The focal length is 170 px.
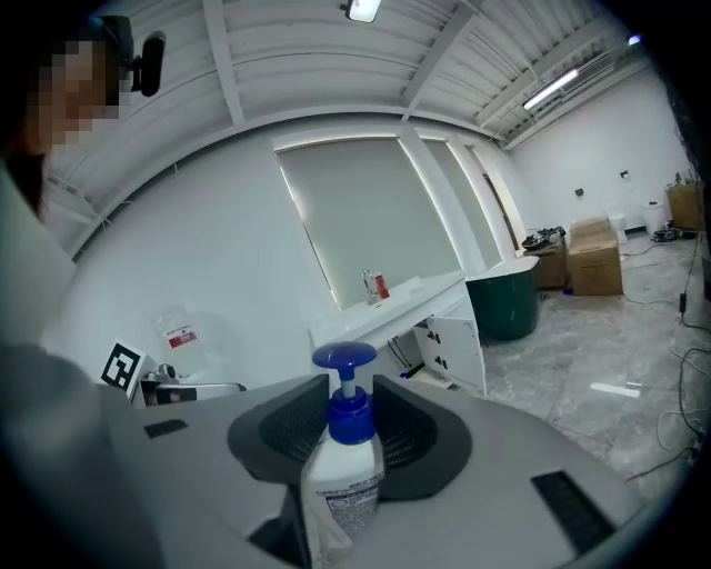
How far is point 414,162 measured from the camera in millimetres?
1842

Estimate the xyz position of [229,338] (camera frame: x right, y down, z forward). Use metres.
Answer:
(-0.881, 0.348, 1.012)

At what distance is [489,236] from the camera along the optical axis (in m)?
2.164

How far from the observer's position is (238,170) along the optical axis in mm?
1095

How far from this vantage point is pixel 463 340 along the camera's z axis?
718mm

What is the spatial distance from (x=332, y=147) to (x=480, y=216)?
2331 millimetres

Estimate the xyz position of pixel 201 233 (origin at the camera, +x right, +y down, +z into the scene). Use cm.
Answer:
(-116.2, -42.3, 99.4)

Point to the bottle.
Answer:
(347, 472)

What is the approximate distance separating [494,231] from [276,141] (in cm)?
328.5

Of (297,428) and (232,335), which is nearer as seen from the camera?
(297,428)

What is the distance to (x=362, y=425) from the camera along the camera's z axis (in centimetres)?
9.5

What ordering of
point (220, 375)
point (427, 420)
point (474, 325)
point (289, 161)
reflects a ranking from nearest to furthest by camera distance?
point (427, 420) → point (474, 325) → point (220, 375) → point (289, 161)

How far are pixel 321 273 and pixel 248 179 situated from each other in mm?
1029

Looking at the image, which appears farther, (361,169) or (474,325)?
(361,169)

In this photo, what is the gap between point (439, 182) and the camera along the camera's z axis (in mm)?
1772

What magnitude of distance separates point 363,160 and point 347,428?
85.35 inches

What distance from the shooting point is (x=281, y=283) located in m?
1.157

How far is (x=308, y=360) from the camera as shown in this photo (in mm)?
1160
